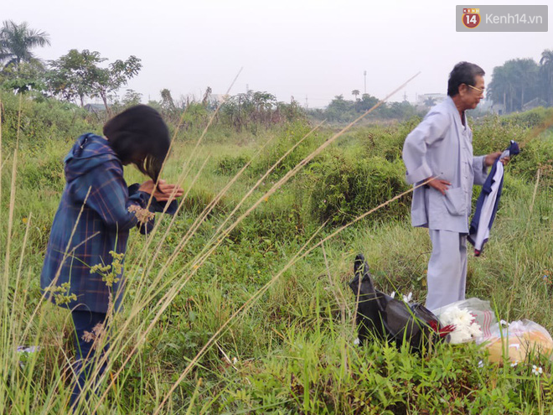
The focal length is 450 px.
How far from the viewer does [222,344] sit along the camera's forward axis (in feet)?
8.74

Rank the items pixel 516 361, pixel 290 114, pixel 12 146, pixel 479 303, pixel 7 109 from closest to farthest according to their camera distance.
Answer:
pixel 516 361 → pixel 479 303 → pixel 12 146 → pixel 7 109 → pixel 290 114

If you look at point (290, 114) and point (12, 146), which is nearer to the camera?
point (12, 146)

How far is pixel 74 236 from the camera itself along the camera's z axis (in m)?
2.00

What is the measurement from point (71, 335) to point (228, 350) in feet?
2.88

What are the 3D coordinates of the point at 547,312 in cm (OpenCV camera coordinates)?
(180, 69, 300)

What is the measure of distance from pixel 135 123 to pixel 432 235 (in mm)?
2099

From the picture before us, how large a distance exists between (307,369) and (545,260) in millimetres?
2666

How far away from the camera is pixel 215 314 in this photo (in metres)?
2.82

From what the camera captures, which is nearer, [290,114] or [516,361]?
[516,361]

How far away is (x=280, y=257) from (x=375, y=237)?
944 mm

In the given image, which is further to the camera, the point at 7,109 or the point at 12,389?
the point at 7,109

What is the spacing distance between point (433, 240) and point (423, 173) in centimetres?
49

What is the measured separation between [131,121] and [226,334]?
4.88 ft

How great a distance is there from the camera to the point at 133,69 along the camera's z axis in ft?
56.5

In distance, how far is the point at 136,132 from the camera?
2.02 meters

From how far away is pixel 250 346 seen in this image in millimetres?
2729

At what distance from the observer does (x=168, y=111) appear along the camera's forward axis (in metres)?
13.3

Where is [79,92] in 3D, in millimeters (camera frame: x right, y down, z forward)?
(-7560, -4398, 17328)

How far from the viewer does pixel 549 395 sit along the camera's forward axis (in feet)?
5.45

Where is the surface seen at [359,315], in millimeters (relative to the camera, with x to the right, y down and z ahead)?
(433, 567, 2373)

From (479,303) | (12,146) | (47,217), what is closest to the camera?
(479,303)

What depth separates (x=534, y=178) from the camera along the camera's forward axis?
5938 millimetres
